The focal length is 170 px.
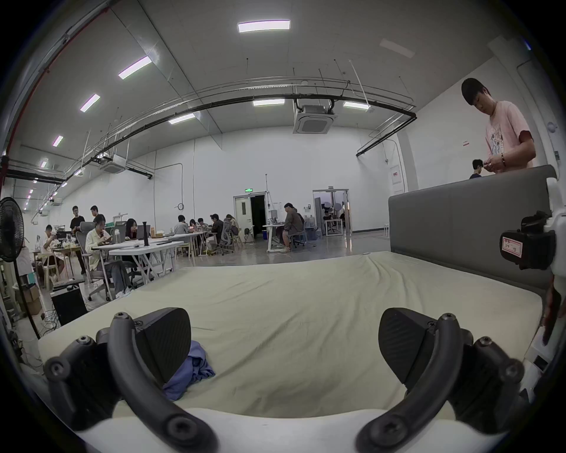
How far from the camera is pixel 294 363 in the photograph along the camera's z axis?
1.083ft

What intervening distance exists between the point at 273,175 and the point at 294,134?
2227 millimetres

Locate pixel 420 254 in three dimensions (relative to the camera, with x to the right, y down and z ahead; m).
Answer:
(1.007, 0.202, 0.958)

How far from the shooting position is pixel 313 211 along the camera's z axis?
7.156 meters

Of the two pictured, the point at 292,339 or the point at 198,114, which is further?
the point at 198,114

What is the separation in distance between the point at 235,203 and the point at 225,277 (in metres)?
6.412

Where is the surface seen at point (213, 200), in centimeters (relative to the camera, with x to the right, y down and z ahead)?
(-307.4, -116.0, 698.9)

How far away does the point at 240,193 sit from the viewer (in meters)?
7.037

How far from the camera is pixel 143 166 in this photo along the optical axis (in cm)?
669.6

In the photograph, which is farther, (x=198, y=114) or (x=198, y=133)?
(x=198, y=133)

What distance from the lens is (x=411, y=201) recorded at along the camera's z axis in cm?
103.0

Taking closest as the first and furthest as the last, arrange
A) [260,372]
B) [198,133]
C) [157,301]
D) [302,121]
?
[260,372]
[157,301]
[302,121]
[198,133]

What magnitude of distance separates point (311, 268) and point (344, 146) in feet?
25.319

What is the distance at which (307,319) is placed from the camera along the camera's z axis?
536mm

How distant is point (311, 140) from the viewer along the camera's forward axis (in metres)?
7.055

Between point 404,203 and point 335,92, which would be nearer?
point 404,203

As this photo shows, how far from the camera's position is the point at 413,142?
5.636 m

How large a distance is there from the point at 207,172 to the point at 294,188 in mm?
4044

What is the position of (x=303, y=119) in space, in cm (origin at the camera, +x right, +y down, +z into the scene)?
(48.8, -264.3, 355.7)

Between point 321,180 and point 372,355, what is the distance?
291.10 inches

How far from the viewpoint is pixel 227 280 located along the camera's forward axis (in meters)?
1.006

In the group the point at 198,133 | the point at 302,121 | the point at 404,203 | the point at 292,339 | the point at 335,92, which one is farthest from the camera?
the point at 198,133

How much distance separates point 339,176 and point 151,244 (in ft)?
24.454
